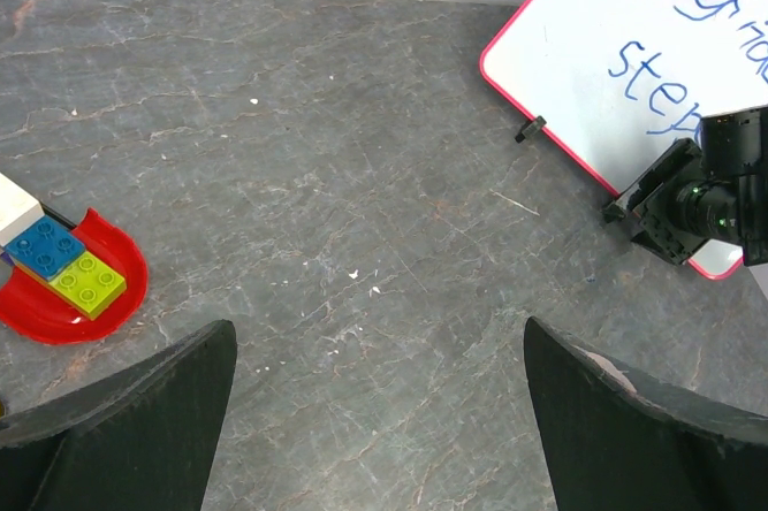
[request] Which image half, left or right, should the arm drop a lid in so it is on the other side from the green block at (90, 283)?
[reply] right
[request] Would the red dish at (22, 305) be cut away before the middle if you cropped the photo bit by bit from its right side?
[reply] no
